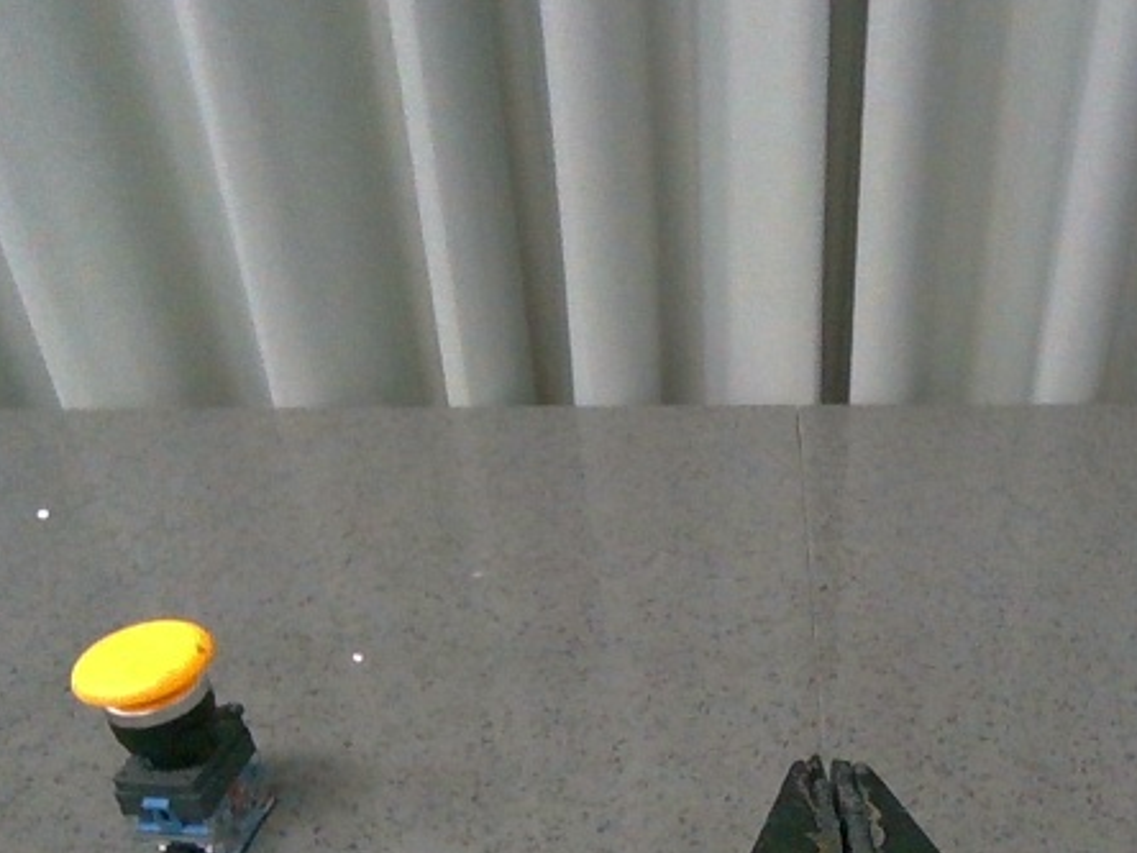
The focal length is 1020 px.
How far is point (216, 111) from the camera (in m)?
0.561
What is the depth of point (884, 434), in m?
0.608
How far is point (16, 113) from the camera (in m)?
0.565
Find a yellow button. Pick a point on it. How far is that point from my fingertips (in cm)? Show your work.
Where the fingertips would meet: at (790, 792), depth ≈ 10.0 cm
Yellow button: at (149, 664), depth ≈ 30.3 cm
Ahead = object depth - fingertip depth = 30.3 - 10.0 = 20.3 cm
Right of the fingertips ≈ -17.6 cm
Down from the fingertips ≈ 0.8 cm
Distance = sqrt(ahead^2 + right^2 + down^2) = sqrt(20.3^2 + (-17.6)^2 + 0.8^2) = 26.9 cm
